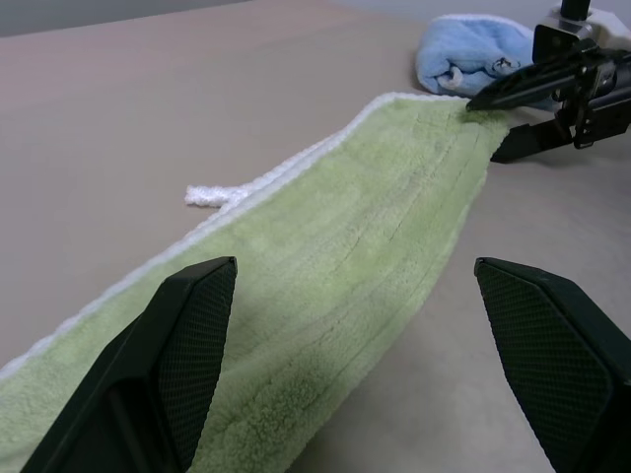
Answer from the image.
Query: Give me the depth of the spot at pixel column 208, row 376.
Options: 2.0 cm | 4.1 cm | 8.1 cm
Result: 8.1 cm
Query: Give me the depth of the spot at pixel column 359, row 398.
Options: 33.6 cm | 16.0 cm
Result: 16.0 cm
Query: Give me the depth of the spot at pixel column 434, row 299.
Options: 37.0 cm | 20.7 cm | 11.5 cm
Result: 20.7 cm
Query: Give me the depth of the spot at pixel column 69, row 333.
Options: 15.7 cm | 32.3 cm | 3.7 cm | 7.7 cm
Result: 15.7 cm
